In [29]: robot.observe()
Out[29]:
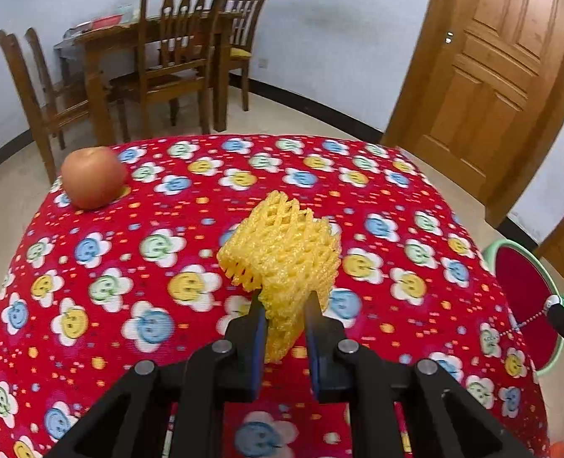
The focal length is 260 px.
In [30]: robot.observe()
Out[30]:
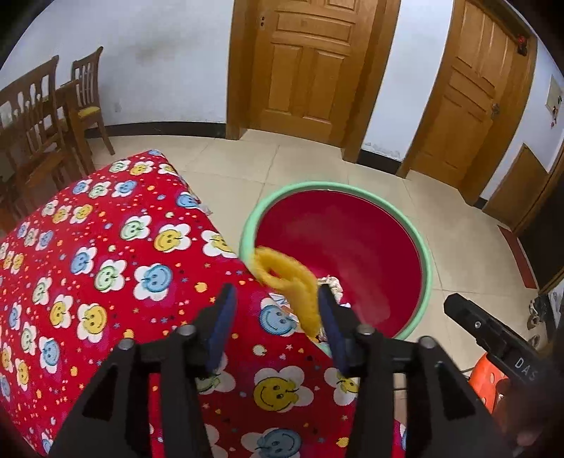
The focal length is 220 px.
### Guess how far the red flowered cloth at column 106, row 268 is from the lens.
Approximately 6.1 in.

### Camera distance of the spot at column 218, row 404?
Approximately 4.2 in.

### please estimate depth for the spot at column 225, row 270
Approximately 6.9 in.

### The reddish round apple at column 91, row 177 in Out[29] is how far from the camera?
Approximately 7.9 in.

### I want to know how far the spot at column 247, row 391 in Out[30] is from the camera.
Approximately 4.6 in.

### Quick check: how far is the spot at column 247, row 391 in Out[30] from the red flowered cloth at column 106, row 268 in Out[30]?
Approximately 6.5 in.

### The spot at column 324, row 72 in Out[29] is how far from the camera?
Approximately 60.7 in.

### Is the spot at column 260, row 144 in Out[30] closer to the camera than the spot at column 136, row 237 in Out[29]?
No.

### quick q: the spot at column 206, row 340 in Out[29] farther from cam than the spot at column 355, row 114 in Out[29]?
No.

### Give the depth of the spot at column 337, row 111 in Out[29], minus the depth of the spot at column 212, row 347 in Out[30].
62.0 in.

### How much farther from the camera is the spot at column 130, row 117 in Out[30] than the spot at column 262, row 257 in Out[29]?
50.2 in.

